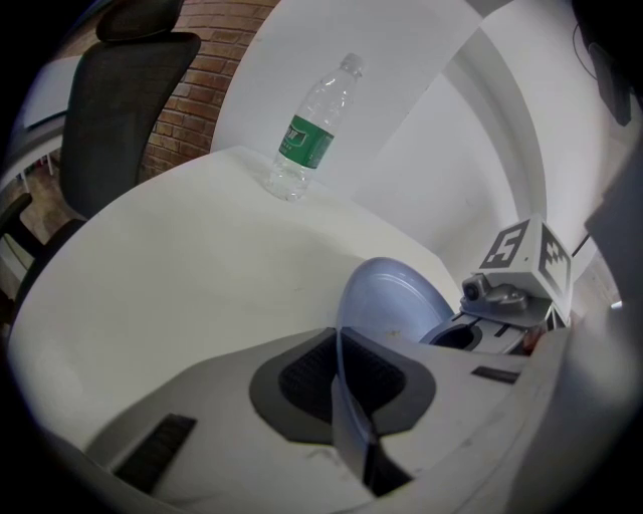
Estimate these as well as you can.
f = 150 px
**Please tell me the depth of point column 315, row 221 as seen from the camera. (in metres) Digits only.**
0.237

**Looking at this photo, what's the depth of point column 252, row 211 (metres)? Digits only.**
0.177

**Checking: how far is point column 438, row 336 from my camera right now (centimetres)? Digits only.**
12.6

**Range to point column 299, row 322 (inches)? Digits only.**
4.7

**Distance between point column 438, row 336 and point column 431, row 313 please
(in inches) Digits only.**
3.0

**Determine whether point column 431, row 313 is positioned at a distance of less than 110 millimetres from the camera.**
No

